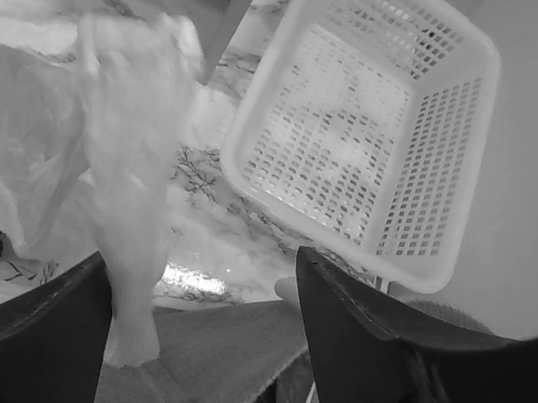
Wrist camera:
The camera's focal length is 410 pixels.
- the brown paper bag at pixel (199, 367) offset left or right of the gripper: left by 0.8 centimetres
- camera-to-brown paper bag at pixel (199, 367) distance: 24.0 centimetres
